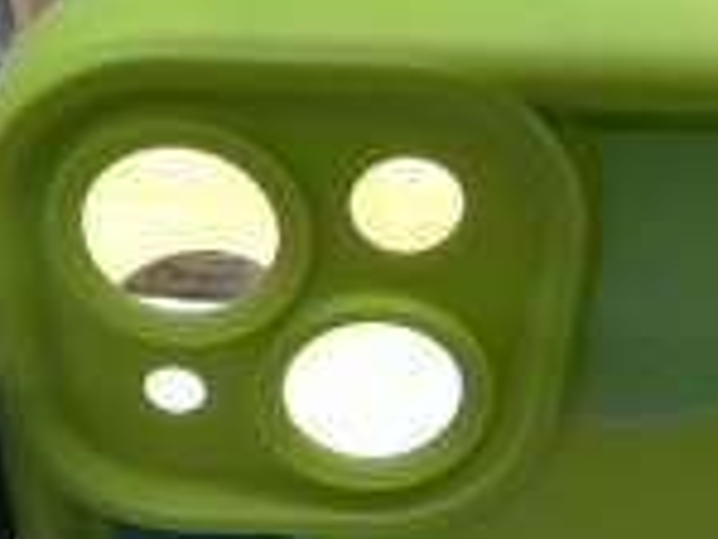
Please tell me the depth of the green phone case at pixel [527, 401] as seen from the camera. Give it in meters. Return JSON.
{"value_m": 0.067}
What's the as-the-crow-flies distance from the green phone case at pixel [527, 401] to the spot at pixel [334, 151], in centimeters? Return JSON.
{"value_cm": 2.1}
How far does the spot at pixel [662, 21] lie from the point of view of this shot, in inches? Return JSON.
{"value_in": 2.1}
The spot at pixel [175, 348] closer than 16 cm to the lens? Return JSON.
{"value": true}
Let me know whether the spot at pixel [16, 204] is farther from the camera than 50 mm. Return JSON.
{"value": true}
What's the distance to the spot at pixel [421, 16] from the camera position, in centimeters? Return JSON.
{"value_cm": 5.4}
